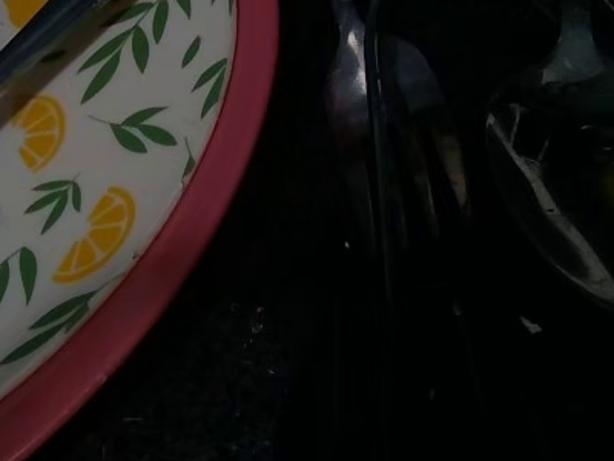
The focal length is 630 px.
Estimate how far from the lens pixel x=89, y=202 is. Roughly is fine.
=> 11 cm.
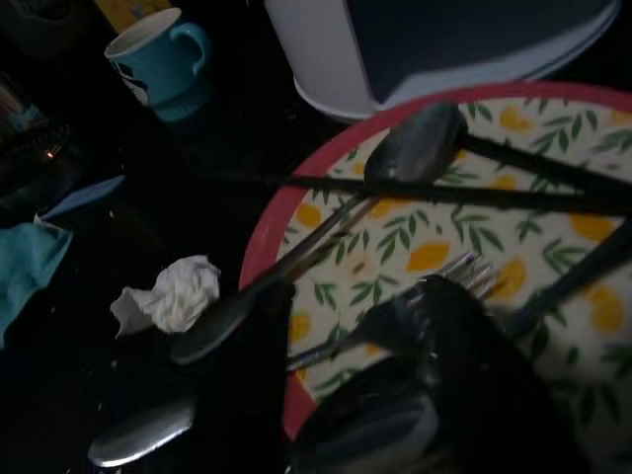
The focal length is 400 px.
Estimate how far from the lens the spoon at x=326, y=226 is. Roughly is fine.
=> 22 cm.
